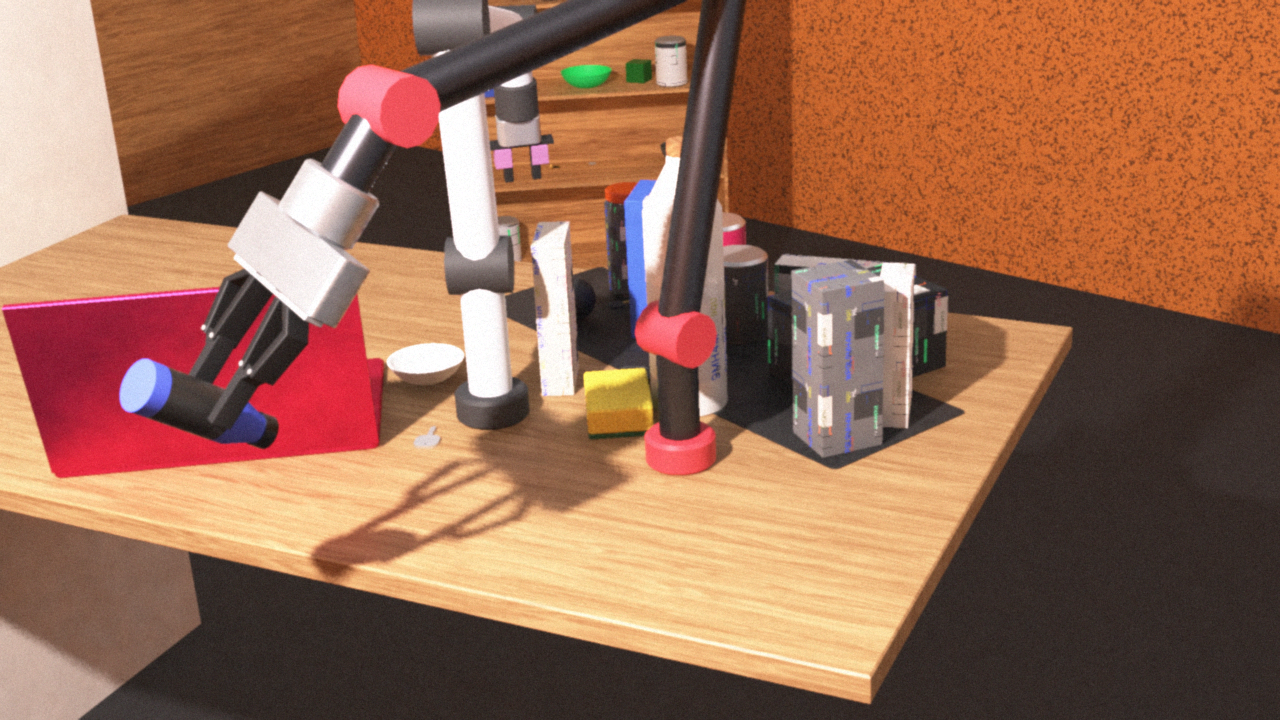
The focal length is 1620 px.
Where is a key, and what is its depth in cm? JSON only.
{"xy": [427, 440], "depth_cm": 180.6}
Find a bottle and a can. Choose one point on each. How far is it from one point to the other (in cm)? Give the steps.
Bottle: at (190, 405), depth ~ 129.7 cm
Can: at (745, 294), depth ~ 199.2 cm
Offset in the image plane ~ 50.4 cm
Depth offset = 199.2 - 129.7 = 69.5 cm
Straight-line distance = sqrt(offset in the image plane**2 + depth offset**2) = sqrt(50.4**2 + 69.5**2) = 85.9 cm
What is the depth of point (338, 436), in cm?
178.3
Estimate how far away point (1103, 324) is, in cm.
409.6
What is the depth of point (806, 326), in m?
1.703
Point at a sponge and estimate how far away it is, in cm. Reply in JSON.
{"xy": [618, 403], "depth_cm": 179.8}
